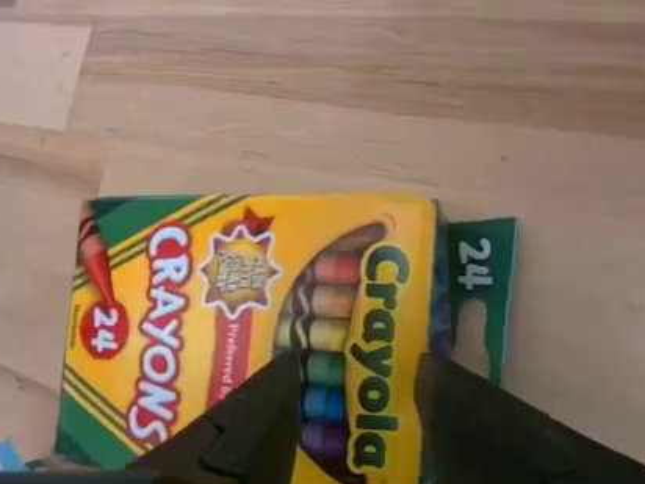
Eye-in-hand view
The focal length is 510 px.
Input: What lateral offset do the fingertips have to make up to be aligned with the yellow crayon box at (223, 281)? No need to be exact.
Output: Left by 3 centimetres
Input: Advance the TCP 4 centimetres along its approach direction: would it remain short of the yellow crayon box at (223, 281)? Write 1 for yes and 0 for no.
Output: 0
